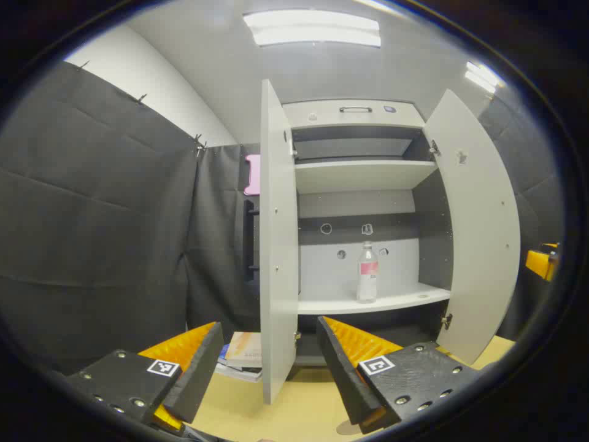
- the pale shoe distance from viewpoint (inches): no pale shoe visible
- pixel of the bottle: (367, 272)
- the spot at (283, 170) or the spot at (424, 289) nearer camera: spot at (283, 170)
